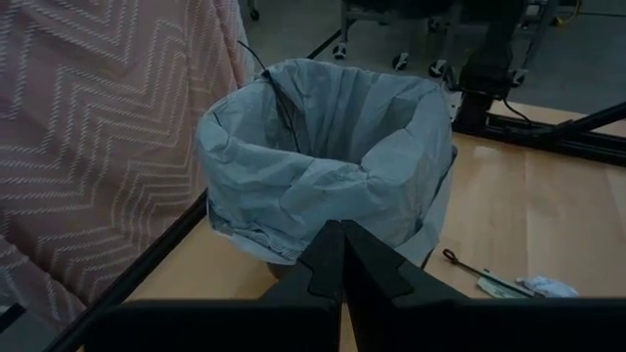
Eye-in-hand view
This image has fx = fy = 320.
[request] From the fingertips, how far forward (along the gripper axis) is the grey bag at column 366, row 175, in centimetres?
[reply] Still 10.3 centimetres.
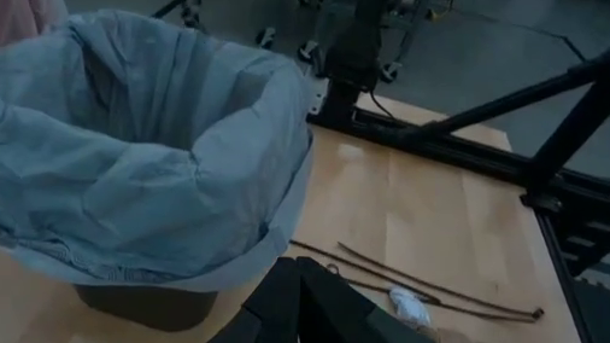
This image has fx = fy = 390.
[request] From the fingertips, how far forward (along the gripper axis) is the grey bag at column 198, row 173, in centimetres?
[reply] Still 9.9 centimetres.
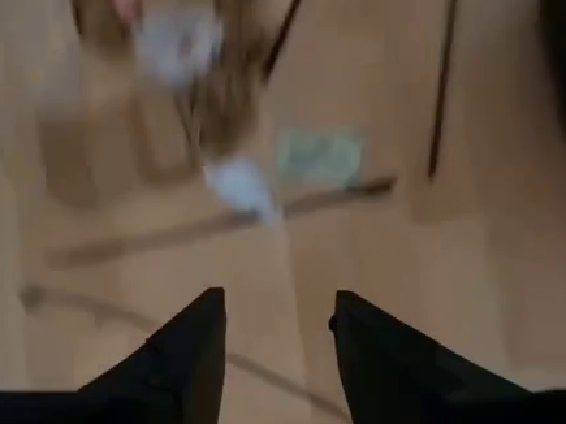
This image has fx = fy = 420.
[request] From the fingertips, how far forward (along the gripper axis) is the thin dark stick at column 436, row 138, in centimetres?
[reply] Still 19.3 centimetres.
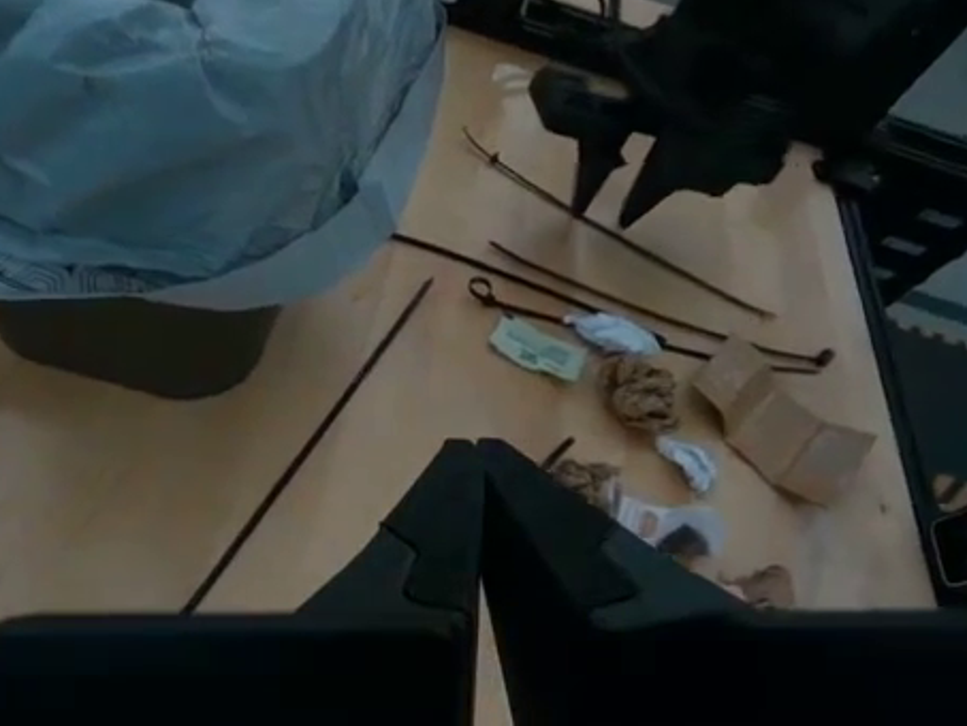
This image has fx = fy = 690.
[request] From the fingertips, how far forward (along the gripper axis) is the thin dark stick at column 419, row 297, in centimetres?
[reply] Still 34.8 centimetres.
